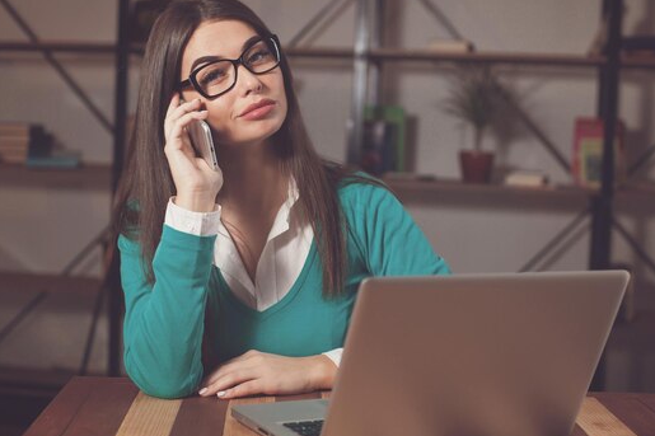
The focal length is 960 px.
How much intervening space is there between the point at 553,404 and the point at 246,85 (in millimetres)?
776

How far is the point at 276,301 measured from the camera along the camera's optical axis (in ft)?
5.50

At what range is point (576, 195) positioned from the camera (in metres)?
3.62

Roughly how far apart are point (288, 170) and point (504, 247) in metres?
2.18

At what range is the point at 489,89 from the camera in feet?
12.1

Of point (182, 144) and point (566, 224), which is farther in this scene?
point (566, 224)

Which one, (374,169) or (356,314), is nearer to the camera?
(356,314)

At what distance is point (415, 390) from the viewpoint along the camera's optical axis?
102 cm

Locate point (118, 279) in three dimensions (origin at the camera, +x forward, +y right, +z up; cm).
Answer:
(357, -78, -23)

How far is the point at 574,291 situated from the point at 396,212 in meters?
0.79

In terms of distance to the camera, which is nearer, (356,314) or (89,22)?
(356,314)

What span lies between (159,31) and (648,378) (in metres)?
2.81

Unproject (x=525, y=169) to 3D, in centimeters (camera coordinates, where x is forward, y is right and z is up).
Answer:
(379, 79, 19)

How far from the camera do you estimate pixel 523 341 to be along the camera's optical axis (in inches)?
40.9

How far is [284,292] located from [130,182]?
0.34m

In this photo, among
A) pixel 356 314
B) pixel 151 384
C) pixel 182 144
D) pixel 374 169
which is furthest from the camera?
pixel 374 169

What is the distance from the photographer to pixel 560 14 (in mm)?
3739

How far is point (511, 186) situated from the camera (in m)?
3.49

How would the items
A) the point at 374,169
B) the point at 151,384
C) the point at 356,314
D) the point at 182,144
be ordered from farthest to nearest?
the point at 374,169 > the point at 182,144 > the point at 151,384 > the point at 356,314

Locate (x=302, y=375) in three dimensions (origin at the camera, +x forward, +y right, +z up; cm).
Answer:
(139, -4, -23)

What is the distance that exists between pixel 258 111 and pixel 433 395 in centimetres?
73

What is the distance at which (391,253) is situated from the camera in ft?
5.84

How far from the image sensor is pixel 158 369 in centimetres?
135
